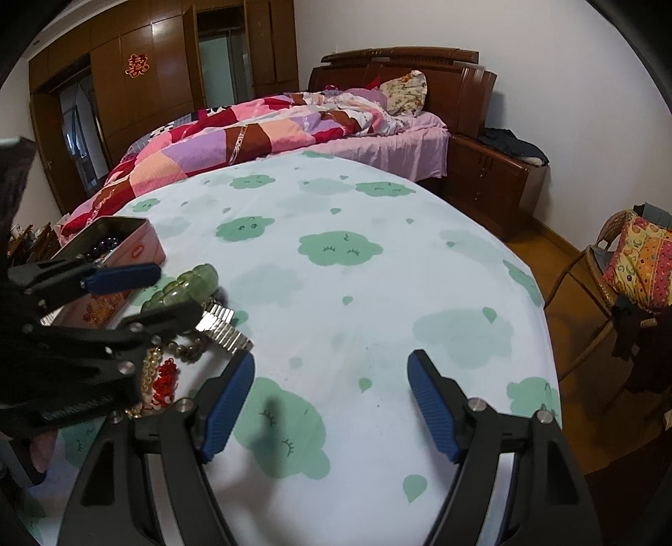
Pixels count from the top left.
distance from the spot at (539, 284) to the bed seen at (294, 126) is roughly one hundred thirty-eight centimetres
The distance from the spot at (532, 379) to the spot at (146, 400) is twenty-three centimetres.
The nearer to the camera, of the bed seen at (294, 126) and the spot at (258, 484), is the spot at (258, 484).
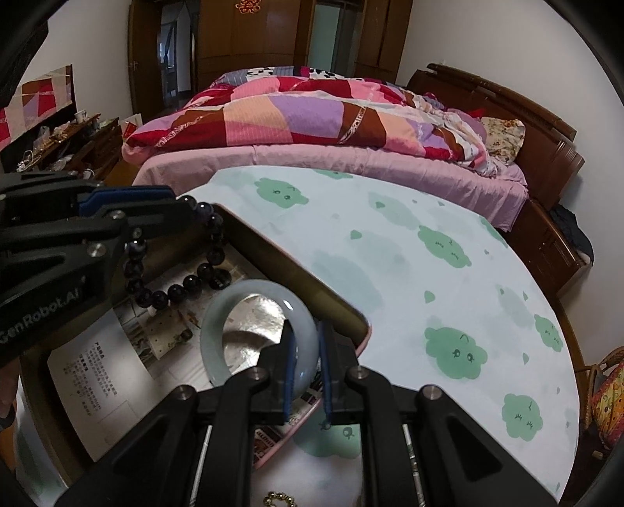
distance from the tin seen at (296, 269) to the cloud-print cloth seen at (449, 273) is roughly sixteen centimetres
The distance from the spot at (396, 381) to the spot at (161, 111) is four hundred twenty-two centimetres.
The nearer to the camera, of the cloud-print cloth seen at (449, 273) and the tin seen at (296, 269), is the tin.
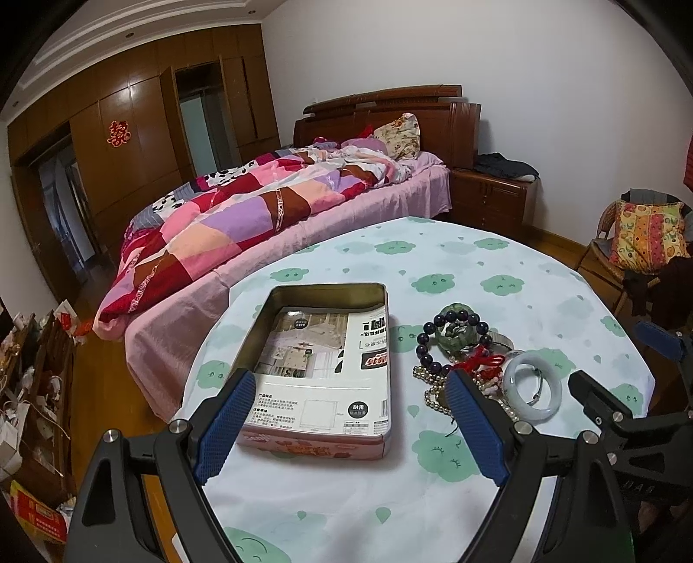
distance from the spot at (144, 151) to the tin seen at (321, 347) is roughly three hundred twenty-six centimetres
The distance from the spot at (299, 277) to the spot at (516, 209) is one hundred forty-four centimetres.
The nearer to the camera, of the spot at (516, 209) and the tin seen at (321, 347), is the tin seen at (321, 347).
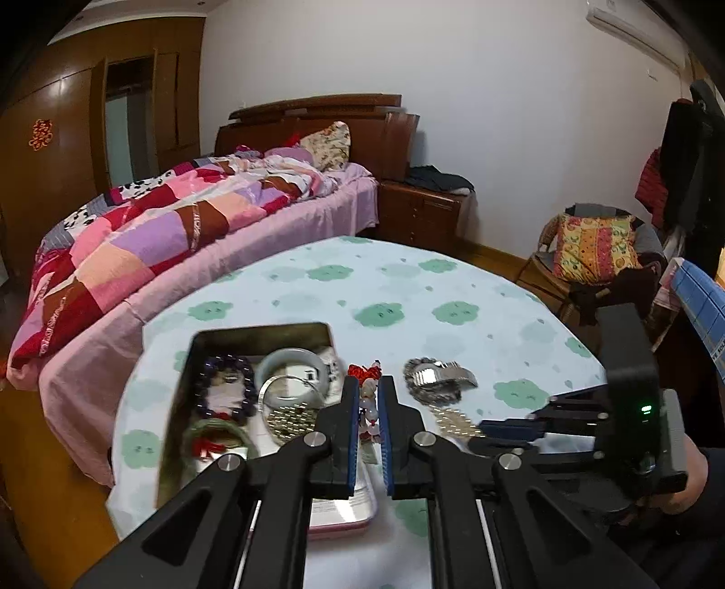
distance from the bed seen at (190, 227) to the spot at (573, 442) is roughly one hundred six centimetres
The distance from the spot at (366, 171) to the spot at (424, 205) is forty-six centimetres.
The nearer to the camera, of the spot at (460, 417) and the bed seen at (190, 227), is the spot at (460, 417).
